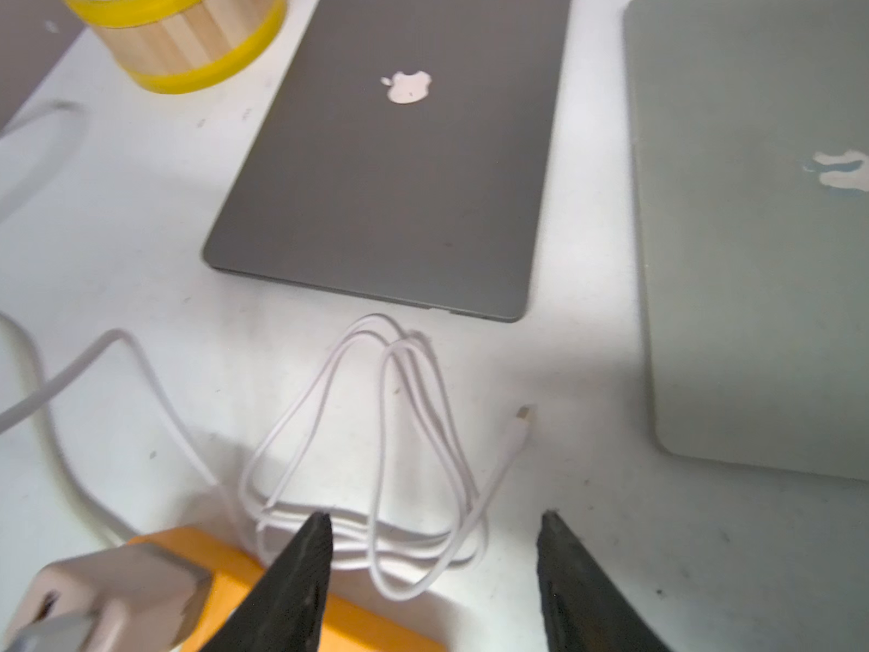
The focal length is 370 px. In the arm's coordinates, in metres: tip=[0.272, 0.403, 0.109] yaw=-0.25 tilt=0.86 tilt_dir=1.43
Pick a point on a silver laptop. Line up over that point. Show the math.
Silver laptop: pixel (383, 200)
Spot straight below the gripper: (454, 510)
Offset right in the image: about -0.042 m
Offset up in the image: about 0.169 m
Image right, in the arm's axes = (cos(yaw), sin(yaw)) = (cos(-0.25), sin(-0.25)) = (0.969, -0.247)
Image up, in the arm's axes = (-sin(yaw), cos(yaw)) = (0.247, 0.969)
Move = offset right * image right + offset up * image up = -0.042 * (0.969, -0.247) + 0.169 * (0.247, 0.969) = (0.001, 0.174) m
New position = tip + move = (0.272, 0.403) + (0.001, 0.174) = (0.273, 0.577) m
Distance to move = sqrt(0.001^2 + 0.174^2) = 0.174 m
Lined up before the move (within 0.02 m)? 0.174 >= 0.02, so no
